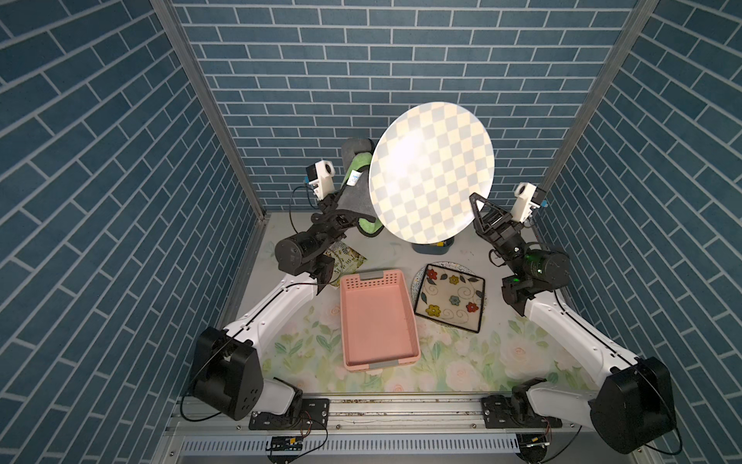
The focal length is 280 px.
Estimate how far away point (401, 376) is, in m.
0.81
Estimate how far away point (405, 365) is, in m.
0.82
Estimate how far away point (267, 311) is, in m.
0.48
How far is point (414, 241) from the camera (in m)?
0.55
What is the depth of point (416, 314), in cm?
91.6
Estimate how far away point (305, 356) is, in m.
0.85
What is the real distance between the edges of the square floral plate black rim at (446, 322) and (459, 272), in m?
0.19
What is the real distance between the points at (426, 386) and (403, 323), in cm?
19.3
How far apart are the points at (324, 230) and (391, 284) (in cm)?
49.3
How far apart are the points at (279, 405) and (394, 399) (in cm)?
32.2
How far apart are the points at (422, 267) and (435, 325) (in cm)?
21.7
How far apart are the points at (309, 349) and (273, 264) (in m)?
0.36
